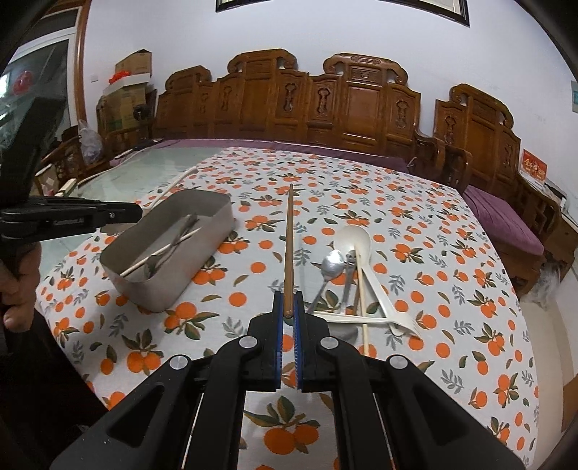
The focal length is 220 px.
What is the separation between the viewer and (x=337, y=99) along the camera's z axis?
1124mm

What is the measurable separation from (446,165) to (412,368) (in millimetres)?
1016

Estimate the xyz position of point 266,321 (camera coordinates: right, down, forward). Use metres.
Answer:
(-0.010, 0.035, 0.095)

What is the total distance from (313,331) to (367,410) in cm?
4.6

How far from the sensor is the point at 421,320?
0.741 feet

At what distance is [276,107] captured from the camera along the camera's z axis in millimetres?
1259

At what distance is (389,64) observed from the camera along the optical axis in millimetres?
897

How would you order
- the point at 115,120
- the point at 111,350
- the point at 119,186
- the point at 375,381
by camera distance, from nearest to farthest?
the point at 375,381 → the point at 111,350 → the point at 119,186 → the point at 115,120

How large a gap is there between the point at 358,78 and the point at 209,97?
1.090m

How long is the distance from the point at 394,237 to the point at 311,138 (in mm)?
1114

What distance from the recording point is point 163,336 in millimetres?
203

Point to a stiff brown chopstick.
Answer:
[288,246]

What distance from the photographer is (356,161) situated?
41.12 inches

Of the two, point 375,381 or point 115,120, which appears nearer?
point 375,381

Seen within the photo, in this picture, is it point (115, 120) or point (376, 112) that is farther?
point (115, 120)

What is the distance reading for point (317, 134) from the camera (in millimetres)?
1244

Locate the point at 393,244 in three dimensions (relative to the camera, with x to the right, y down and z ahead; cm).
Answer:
(17.7, 0.1, 34.1)

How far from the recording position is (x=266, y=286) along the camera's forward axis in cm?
27.0
